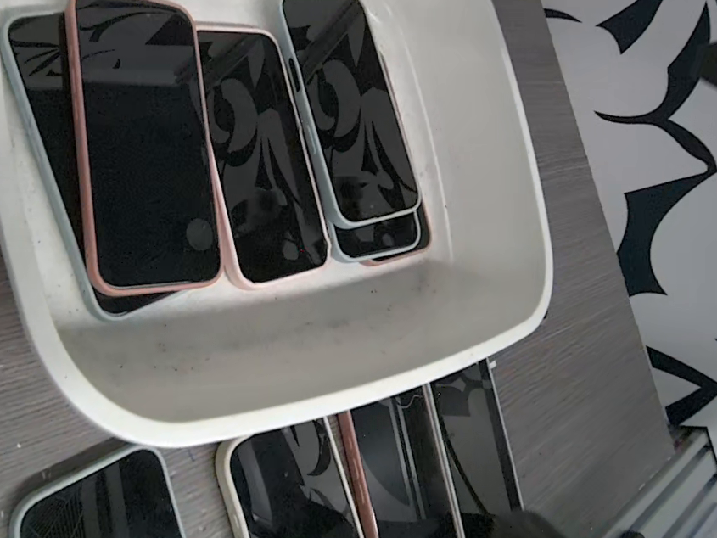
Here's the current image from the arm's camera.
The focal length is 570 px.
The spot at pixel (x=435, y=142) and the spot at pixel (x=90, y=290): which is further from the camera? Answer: the spot at pixel (x=435, y=142)
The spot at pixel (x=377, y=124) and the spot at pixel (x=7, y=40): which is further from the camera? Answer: the spot at pixel (x=377, y=124)
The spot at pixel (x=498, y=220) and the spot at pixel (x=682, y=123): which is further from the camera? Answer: the spot at pixel (x=682, y=123)
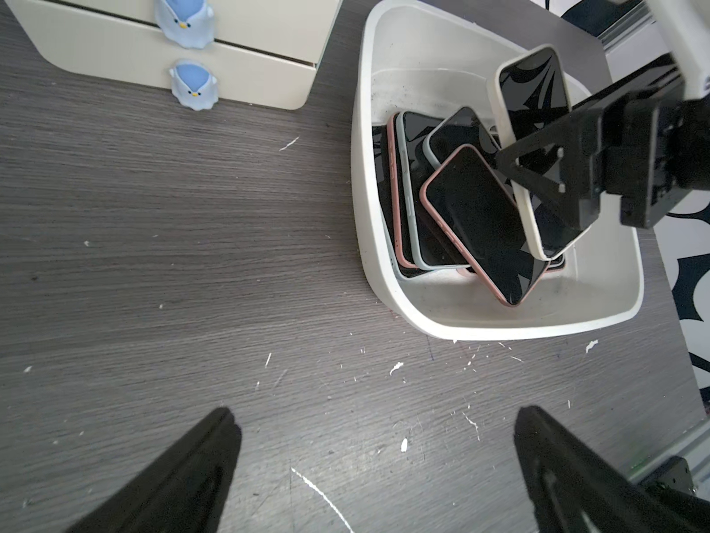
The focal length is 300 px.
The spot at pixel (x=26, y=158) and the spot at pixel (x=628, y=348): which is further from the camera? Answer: the spot at pixel (x=628, y=348)
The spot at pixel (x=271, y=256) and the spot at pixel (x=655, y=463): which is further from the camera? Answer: the spot at pixel (x=655, y=463)
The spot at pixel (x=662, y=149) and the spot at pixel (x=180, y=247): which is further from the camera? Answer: the spot at pixel (x=180, y=247)
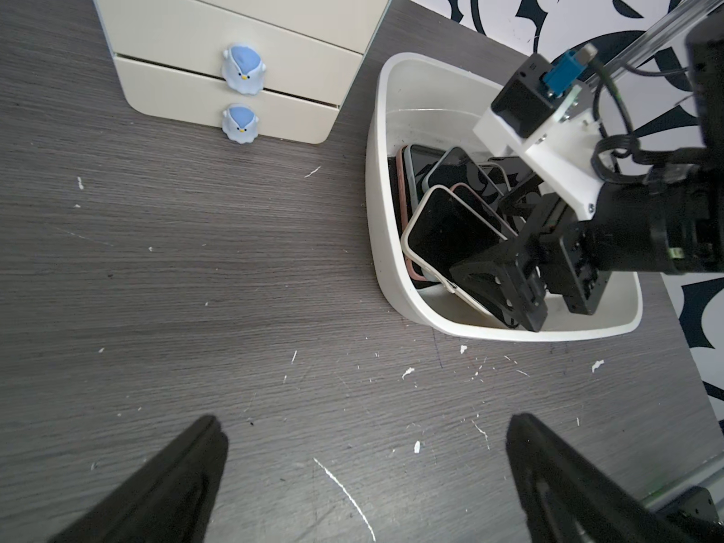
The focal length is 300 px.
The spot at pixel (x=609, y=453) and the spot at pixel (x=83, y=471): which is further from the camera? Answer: the spot at pixel (x=609, y=453)
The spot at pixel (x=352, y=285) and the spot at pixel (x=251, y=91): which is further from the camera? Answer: the spot at pixel (x=352, y=285)
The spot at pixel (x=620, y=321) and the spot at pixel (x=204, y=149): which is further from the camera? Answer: the spot at pixel (x=620, y=321)
